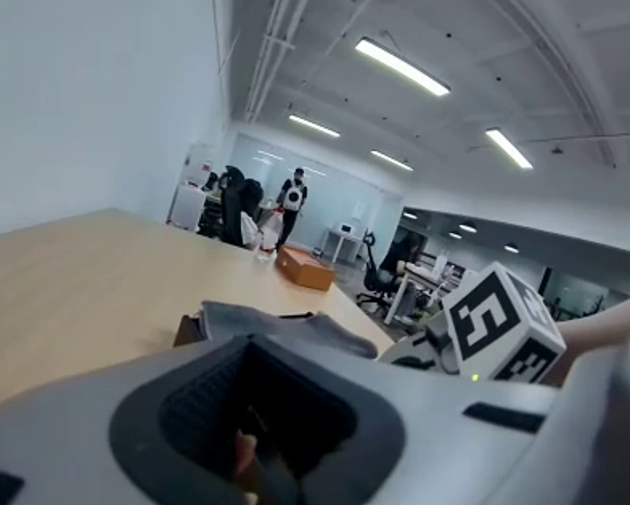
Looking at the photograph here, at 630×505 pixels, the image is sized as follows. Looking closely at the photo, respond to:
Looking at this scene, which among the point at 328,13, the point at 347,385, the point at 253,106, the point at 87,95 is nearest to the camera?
the point at 347,385

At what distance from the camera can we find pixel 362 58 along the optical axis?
308.6 centimetres

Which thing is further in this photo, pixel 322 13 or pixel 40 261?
pixel 322 13

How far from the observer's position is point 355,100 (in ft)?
14.220

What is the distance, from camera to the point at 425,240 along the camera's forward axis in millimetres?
5700

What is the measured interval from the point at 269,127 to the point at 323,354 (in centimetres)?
499.9

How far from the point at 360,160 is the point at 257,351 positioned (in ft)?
18.028

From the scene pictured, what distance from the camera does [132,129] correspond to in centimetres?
75.3

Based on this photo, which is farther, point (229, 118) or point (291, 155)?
point (291, 155)

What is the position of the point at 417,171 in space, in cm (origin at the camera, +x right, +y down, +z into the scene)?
(248.9, -184.6, 564.6)

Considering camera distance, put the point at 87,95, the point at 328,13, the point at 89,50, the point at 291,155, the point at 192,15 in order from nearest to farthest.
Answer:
the point at 89,50 < the point at 87,95 < the point at 192,15 < the point at 328,13 < the point at 291,155

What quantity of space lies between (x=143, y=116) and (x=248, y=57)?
2877mm

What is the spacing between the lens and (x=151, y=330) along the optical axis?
318mm

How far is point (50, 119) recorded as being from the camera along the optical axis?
0.297m

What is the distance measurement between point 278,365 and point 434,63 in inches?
164.13

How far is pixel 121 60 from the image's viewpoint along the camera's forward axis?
0.471 m

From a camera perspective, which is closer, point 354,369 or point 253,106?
point 354,369

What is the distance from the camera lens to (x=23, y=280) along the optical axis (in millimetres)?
216

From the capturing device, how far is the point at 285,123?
4.427 metres

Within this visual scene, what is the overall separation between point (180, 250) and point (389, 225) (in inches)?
205.90

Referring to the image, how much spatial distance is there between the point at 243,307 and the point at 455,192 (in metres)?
5.893

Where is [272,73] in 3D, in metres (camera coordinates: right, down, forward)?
(-0.469, -2.525, 2.848)

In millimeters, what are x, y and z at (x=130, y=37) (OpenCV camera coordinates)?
(-565, -722, 457)
